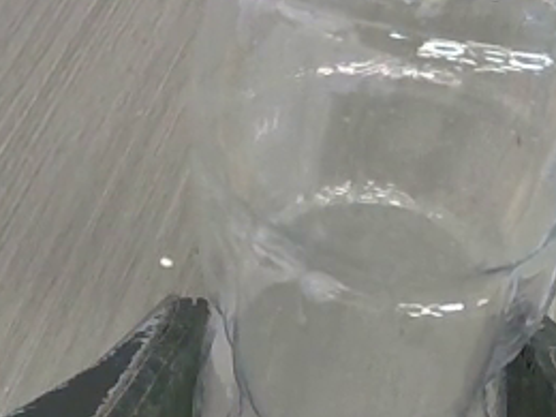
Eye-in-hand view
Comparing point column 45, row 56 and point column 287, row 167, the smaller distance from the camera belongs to point column 287, row 167.
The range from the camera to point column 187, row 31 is 0.429m.
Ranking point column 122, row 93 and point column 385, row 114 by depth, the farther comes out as point column 122, row 93.
